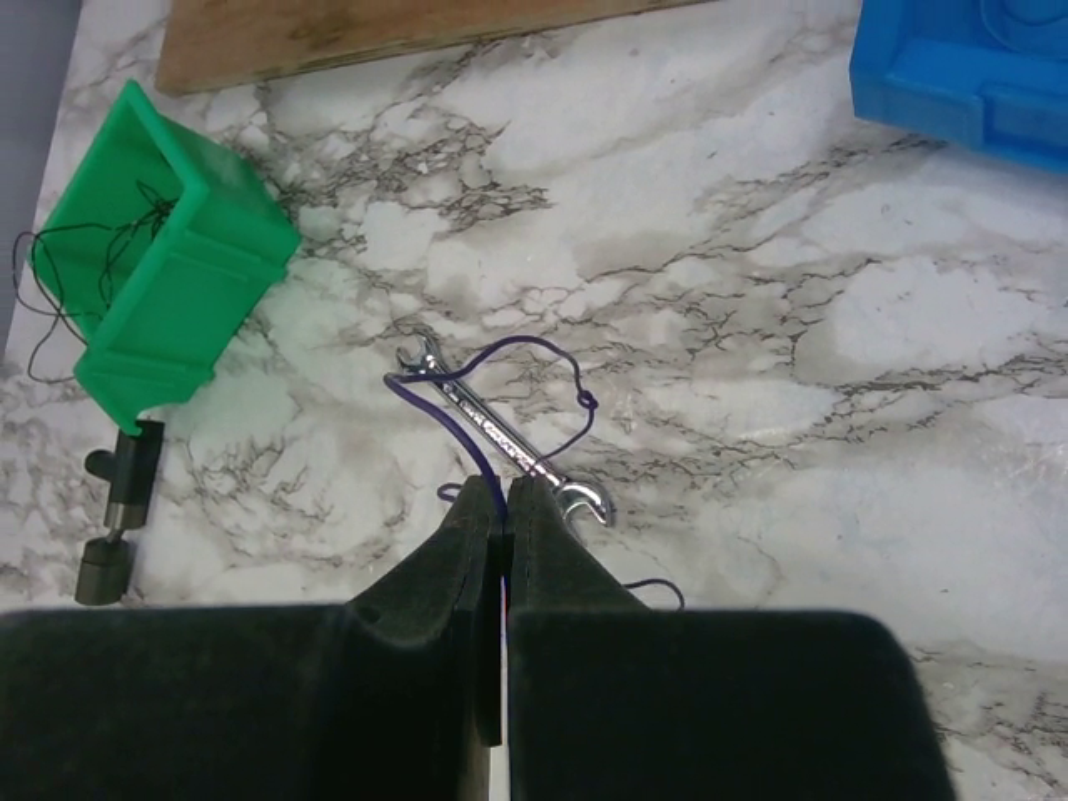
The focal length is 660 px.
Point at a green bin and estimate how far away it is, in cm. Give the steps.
Pixel: (157, 321)
Endpoints: (76, 363), (226, 150)
Span in pixels = sqrt((226 - 76)^2 + (363 - 150)^2) = 261 px
True span: about 15.9 cm
Depth = focal length * true span / span in pixels = 660 * 15.9 / 261 = 40.2 cm
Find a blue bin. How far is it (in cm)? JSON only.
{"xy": [970, 74], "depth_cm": 19.3}
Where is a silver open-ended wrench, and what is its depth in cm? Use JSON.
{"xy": [573, 493], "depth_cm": 29.6}
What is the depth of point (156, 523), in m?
0.449
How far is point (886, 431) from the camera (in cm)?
24.1
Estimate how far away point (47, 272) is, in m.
0.428
